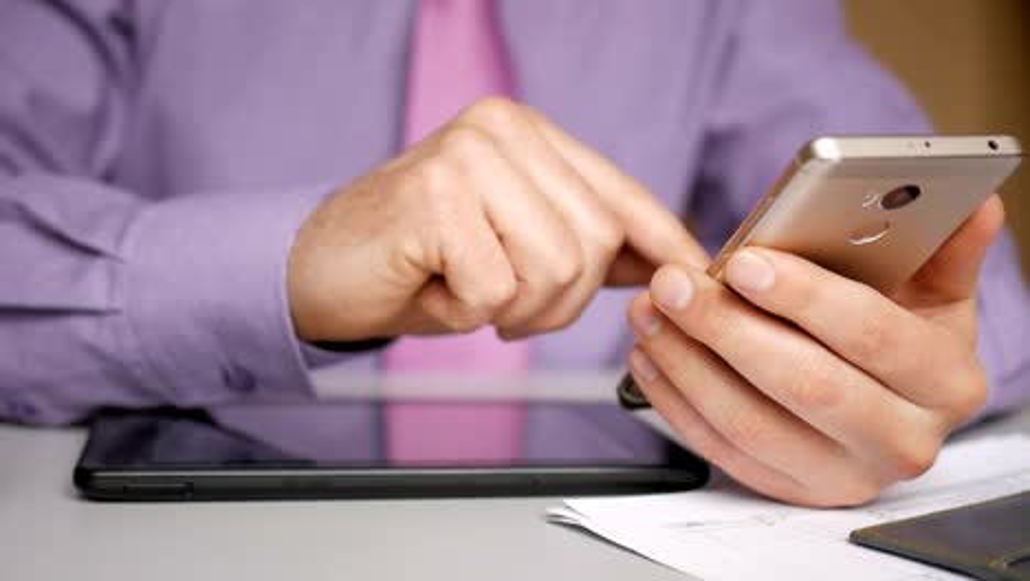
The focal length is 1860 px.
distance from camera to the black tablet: 65cm
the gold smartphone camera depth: 56cm
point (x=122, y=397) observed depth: 74cm
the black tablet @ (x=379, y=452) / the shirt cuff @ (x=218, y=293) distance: 12cm
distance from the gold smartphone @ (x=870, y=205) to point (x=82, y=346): 34cm
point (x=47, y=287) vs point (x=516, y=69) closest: point (x=47, y=287)
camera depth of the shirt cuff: 73cm
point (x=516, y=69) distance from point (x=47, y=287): 31cm
